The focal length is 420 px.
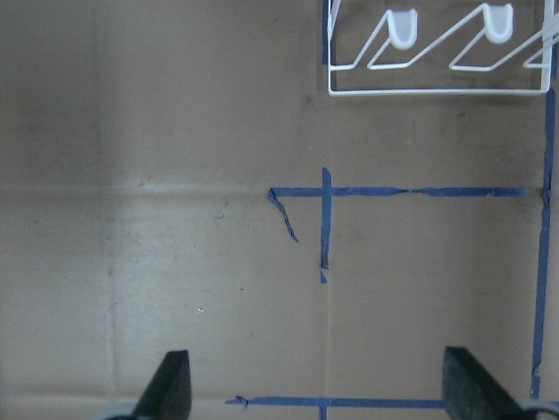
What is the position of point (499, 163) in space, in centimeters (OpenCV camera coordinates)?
(23.8, -5.0, 44.6)

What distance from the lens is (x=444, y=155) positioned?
0.447 metres

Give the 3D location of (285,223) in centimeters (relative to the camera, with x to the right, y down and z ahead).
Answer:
(0.6, 1.5, 46.1)

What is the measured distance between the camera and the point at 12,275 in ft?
1.574

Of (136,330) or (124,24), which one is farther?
(136,330)

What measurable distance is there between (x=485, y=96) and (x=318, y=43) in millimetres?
187

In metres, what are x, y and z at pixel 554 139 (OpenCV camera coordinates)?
(0.295, -0.075, 0.441)

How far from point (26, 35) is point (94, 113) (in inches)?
4.46

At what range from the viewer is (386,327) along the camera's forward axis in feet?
1.530

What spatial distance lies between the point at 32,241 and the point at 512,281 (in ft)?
1.774

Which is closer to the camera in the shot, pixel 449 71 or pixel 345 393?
pixel 449 71

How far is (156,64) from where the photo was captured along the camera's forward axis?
45.2 cm

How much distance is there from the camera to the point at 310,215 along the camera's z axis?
0.459 metres

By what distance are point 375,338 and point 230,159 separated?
0.845 ft

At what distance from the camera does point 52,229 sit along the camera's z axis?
473 mm

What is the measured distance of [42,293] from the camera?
1.575 ft

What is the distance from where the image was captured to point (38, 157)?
0.466m

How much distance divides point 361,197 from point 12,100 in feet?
1.320

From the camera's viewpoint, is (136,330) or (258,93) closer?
(258,93)

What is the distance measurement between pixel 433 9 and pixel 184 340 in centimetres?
45.3

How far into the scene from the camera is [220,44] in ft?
1.468
